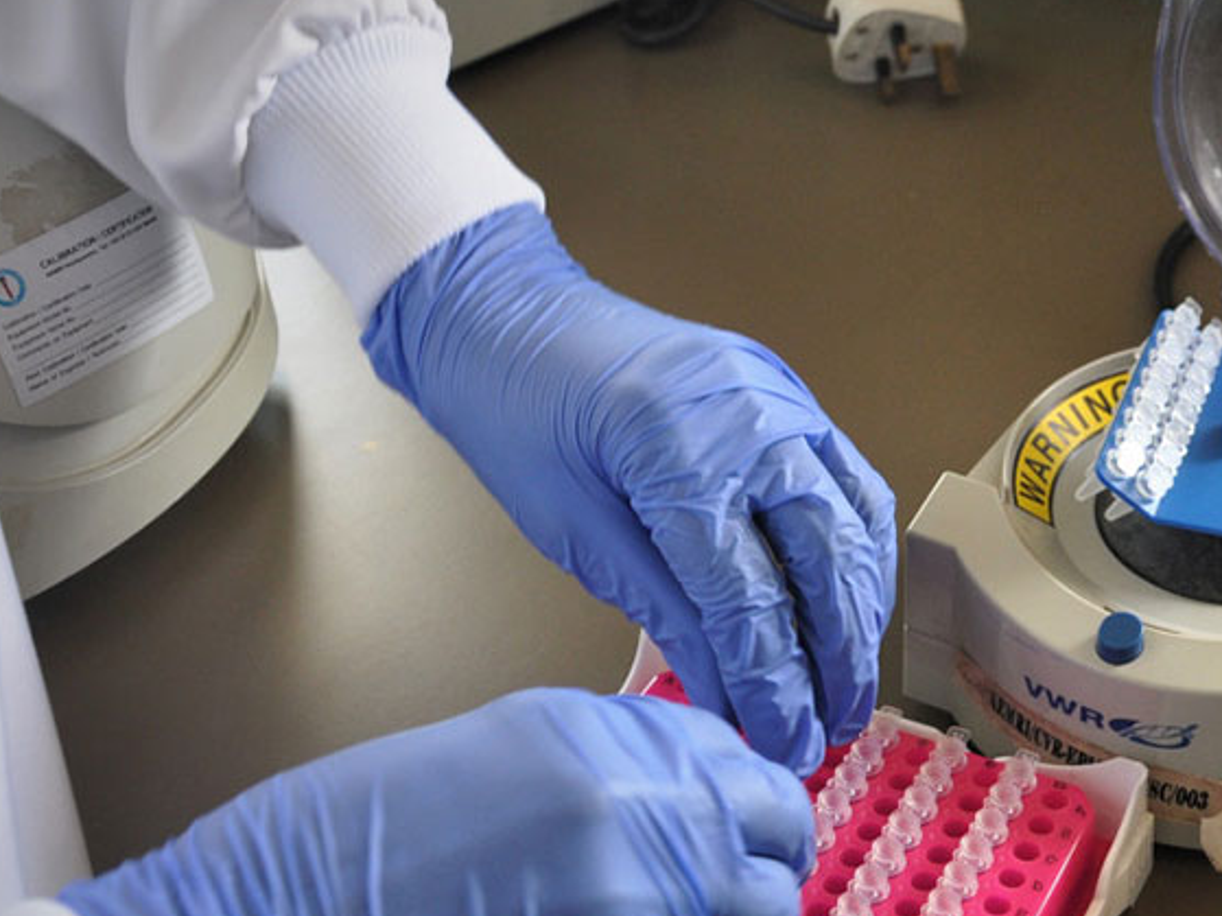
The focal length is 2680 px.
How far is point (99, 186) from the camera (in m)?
0.695
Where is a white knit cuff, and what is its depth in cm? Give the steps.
Pixel: (377, 156)
Edge pixels: (300, 62), (442, 239)
Apparent size = √((442 - 300)² + (239 - 62)²) = 227 px
Actual size ≈ 5.7 cm
Depth = focal length · actual size / apparent size = 2680 · 5.7 / 227 = 67.3 cm
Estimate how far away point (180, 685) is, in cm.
70.2
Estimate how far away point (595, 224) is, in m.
0.873
